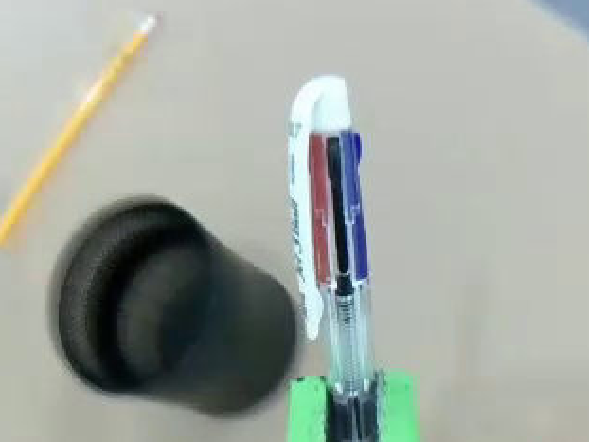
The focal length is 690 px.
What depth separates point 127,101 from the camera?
0.430 m

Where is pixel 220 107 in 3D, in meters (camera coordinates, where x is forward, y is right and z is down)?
(0.406, -0.044, -0.068)

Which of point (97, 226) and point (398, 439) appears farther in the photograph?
point (97, 226)

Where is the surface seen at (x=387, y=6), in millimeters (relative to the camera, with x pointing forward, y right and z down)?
(394, 54, -128)

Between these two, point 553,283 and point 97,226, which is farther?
point 553,283

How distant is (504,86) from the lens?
1.163 feet

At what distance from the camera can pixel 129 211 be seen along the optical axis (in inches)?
11.40

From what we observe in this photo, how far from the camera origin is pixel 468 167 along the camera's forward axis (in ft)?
1.135

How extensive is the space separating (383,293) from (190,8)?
234 millimetres

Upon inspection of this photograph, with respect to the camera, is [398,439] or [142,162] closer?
[398,439]

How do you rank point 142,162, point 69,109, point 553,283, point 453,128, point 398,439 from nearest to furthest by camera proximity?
point 398,439
point 553,283
point 453,128
point 142,162
point 69,109

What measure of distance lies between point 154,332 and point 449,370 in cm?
14.9

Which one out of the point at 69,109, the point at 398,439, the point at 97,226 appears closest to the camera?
the point at 398,439

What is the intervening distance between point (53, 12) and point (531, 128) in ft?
1.162

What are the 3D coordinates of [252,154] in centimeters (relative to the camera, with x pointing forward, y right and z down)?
(38.8, -2.4, -3.8)

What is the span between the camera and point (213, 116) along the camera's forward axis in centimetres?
40.5

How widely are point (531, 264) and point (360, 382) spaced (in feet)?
0.712

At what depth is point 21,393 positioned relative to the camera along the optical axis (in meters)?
0.385

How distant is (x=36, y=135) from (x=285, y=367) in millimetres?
244

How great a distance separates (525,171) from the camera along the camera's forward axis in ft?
1.102

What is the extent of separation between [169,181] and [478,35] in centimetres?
19.6

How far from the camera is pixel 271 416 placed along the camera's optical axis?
33.5 cm

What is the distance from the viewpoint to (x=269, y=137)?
15.29 inches
